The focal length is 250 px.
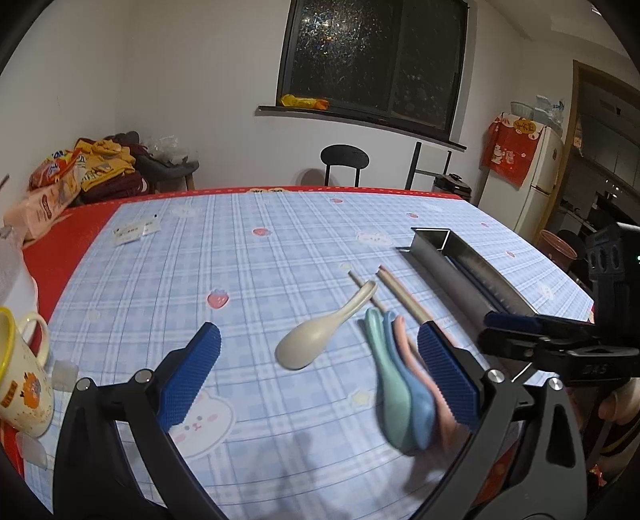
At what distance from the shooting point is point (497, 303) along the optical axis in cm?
30.2

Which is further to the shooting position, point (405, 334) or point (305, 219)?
point (305, 219)

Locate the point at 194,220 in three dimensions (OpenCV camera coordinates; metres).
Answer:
(-0.224, -0.069, 0.394)

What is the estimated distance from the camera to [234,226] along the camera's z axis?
15.40 inches

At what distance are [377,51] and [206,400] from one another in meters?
1.766

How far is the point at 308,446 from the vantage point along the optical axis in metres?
0.143

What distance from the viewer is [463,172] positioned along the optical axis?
5.724 feet

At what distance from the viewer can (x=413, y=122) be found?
4.899ft

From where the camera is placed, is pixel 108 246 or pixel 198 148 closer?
pixel 108 246

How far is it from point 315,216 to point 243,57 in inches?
40.94

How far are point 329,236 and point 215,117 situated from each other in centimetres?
102.1

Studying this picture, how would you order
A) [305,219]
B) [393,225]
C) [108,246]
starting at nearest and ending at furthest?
[108,246] < [305,219] < [393,225]

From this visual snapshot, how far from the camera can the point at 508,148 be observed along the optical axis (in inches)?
54.43

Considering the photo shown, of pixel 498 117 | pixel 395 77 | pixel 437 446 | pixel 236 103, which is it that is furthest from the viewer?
pixel 498 117

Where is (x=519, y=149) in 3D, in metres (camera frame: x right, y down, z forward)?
(1.544, -0.845, 1.290)

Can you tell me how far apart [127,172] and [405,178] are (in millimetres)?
1615

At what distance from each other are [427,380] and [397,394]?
3.4 cm

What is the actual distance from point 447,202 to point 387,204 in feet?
0.903

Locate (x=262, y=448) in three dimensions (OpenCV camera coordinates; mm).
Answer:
(-41, 136, 136)

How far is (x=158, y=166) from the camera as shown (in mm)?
743

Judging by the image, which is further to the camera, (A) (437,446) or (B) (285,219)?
(B) (285,219)

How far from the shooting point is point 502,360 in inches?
8.55

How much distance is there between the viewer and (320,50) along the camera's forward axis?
3.342 feet
